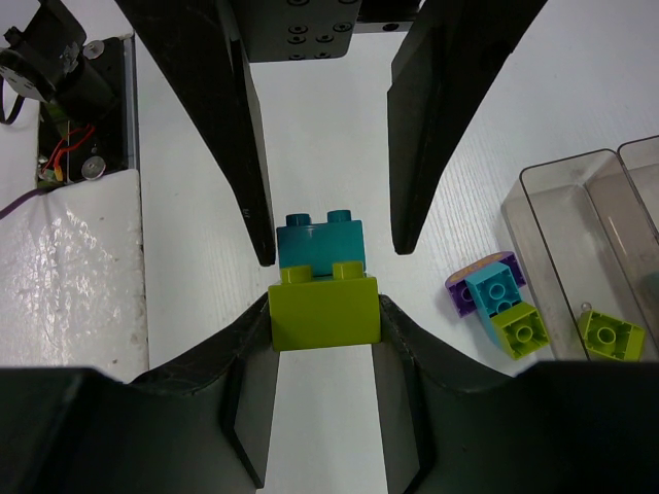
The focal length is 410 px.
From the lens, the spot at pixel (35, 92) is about 40.4 centimetres away.
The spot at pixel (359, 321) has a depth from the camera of 11.7 centimetres.
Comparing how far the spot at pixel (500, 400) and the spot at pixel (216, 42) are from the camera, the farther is the spot at pixel (216, 42).
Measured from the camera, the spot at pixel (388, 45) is 45.3 centimetres away.
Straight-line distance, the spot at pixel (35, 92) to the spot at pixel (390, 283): 40.2 centimetres.
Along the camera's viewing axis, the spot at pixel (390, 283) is 37.4 centimetres out.
